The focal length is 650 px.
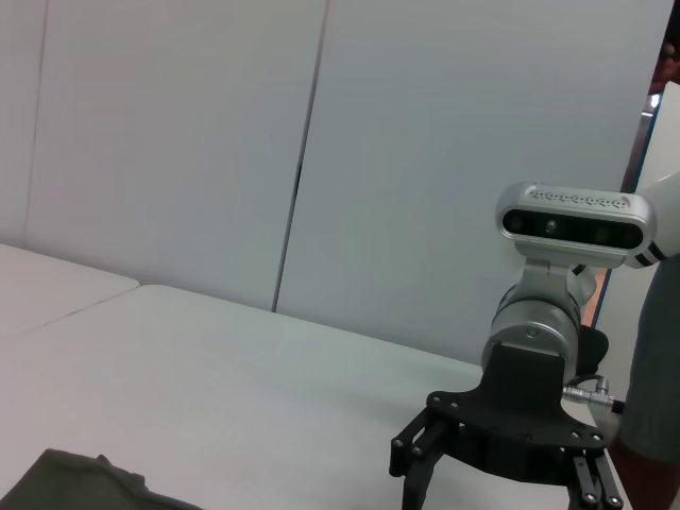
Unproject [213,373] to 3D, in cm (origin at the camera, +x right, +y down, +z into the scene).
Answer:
(-12.0, 11.4, 64.9)

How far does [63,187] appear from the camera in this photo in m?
0.923

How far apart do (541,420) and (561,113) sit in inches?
20.39

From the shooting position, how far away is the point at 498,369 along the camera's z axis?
0.373 m

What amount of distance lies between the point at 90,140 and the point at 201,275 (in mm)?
240

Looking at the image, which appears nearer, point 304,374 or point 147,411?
point 147,411

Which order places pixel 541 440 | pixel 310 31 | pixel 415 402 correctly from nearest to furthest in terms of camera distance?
pixel 541 440
pixel 415 402
pixel 310 31

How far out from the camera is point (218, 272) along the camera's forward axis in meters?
0.897

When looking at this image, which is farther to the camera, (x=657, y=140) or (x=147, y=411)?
(x=657, y=140)

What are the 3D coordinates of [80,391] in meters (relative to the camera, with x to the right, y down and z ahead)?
(-0.216, 0.114, 0.560)

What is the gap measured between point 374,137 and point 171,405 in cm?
42.7

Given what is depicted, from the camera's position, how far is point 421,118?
0.809 metres

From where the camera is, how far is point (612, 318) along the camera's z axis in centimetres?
239.0

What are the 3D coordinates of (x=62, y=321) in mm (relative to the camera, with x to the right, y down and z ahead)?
(-293, 67, 707)

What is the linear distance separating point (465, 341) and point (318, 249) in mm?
229

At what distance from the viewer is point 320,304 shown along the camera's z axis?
87.7cm

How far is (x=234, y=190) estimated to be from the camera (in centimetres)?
87.2

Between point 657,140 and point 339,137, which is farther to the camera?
point 657,140

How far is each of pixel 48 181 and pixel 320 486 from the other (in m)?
0.651

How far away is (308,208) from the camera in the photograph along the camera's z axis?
0.857 metres

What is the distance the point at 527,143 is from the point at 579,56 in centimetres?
11.3

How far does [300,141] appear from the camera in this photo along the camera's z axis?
0.843 metres

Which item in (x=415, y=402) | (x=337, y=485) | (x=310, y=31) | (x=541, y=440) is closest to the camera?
(x=541, y=440)
